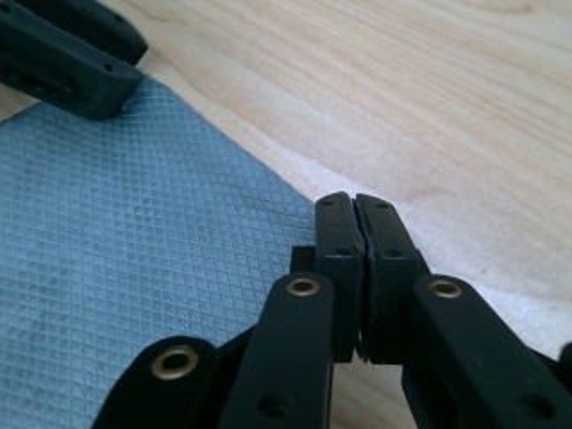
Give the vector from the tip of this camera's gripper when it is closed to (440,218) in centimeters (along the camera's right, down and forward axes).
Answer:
(2.9, -0.5, 0.4)

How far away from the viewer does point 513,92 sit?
133 millimetres

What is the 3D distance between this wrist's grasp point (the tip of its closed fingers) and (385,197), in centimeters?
2.0

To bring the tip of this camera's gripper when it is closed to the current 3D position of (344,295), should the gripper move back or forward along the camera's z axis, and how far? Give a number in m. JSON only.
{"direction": "back", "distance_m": 0.037}

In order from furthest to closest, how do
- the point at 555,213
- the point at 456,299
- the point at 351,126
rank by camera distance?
1. the point at 351,126
2. the point at 555,213
3. the point at 456,299

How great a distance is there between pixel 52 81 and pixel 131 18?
64 mm

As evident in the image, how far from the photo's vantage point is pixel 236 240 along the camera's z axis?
119 millimetres

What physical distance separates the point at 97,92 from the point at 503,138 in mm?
135

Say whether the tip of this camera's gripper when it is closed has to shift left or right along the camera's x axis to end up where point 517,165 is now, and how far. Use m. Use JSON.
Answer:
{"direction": "right", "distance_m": 0.057}

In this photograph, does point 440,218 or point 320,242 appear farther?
point 440,218

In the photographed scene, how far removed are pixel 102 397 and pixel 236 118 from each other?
3.71 inches

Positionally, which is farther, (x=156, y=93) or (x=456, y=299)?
(x=156, y=93)

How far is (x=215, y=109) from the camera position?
0.144m

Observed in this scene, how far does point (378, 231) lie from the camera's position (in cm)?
8.0

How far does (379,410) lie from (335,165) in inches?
2.89

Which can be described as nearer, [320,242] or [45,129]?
[320,242]

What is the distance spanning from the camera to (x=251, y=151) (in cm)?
13.5

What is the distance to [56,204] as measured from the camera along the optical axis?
13.3 cm

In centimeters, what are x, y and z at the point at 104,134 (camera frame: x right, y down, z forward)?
(-6.3, -2.8, 14.3)

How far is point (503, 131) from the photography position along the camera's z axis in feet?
0.416

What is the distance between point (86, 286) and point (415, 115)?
119 mm

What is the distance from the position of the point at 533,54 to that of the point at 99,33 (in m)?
0.158

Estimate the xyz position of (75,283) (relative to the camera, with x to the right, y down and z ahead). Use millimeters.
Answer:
(-61, 20, 120)

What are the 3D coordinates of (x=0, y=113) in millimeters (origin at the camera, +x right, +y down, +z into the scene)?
(-106, -38, 155)

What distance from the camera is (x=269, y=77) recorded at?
14.9cm

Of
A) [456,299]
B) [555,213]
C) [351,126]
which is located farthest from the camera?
[351,126]

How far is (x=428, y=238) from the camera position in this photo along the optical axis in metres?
0.114
